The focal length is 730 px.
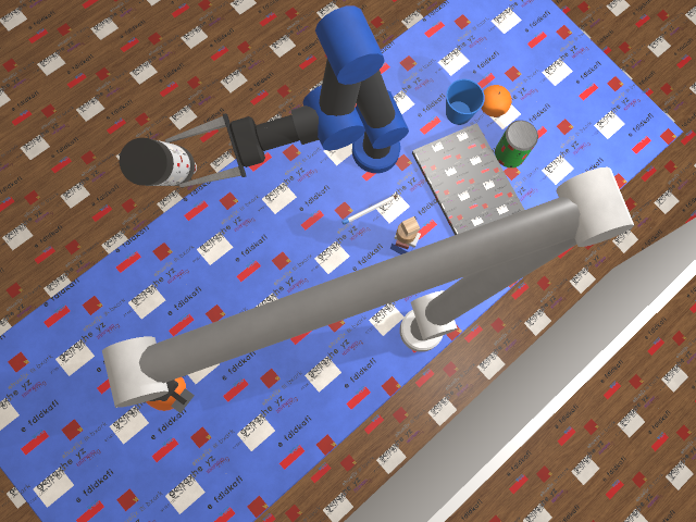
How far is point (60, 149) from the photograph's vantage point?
8.258ft

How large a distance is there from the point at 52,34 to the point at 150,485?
5.943 ft

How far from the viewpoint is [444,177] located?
1663 mm

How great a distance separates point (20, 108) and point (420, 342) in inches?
69.43

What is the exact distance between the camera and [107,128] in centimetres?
254.4

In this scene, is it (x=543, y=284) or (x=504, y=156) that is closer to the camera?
(x=504, y=156)

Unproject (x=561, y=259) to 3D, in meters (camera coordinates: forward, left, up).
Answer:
(2.497, -0.743, 0.006)

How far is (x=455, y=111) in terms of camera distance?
5.376ft

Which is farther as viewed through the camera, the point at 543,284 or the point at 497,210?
the point at 543,284

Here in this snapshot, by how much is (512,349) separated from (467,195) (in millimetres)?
920

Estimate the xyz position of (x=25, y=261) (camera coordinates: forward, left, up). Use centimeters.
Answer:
(241.5, 104.3, -0.2)

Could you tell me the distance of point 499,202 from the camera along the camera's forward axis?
5.425ft

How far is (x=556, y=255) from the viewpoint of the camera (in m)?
0.981

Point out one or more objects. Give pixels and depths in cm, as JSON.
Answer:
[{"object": "bottle", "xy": [156, 163], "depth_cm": 117.8}, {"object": "book", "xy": [467, 179], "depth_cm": 166.4}, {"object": "cup", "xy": [463, 101], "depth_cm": 172.5}, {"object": "can", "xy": [516, 144], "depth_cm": 159.2}]

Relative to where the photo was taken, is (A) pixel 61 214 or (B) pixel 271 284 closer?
(B) pixel 271 284

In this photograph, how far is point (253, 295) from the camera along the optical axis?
5.226 feet

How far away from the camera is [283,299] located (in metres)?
0.948

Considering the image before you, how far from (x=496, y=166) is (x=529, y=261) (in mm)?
701
